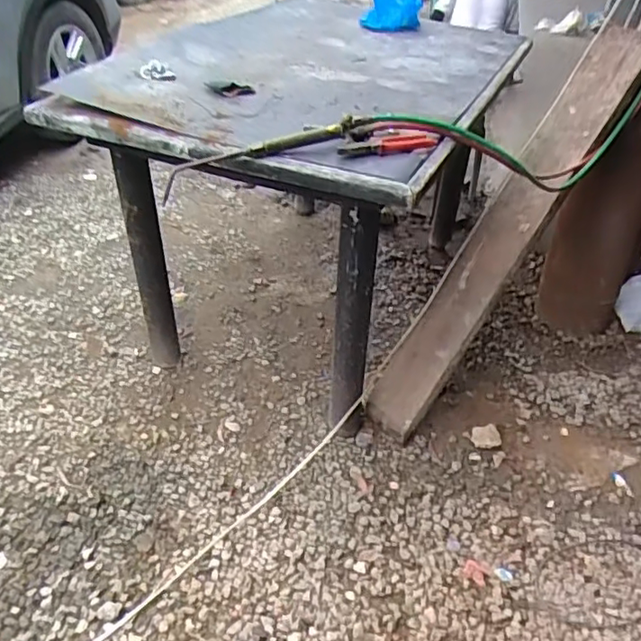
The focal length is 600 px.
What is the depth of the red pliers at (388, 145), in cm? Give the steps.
Opposite edges: (338, 149), (439, 140)
Real span across the line of sight ≈ 20.0 cm
Apparent span = √((439 − 338)² + (149 − 140)²) = 101 px
Depth = focal length × real span ÷ apparent span = 600 × 20.0 ÷ 101 = 118.8 cm
